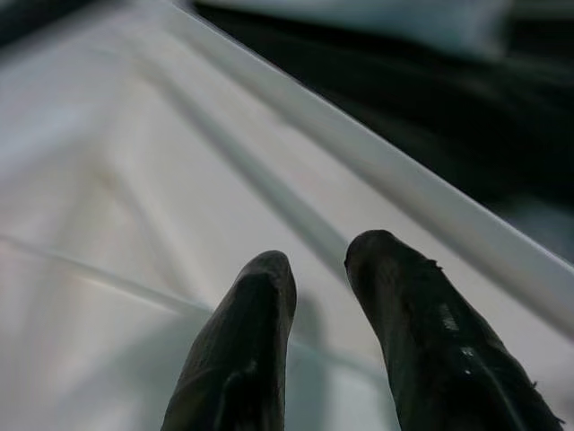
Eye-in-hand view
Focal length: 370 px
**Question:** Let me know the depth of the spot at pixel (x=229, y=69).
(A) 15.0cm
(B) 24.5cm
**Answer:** B

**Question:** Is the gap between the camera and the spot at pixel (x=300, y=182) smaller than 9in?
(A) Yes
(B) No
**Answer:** A

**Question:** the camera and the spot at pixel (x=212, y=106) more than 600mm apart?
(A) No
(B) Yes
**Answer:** A

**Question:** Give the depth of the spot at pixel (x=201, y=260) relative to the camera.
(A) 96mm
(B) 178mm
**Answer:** B

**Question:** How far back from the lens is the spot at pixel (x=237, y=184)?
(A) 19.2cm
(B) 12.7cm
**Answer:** A

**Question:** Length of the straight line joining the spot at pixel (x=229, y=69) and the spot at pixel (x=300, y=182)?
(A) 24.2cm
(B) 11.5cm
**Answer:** B

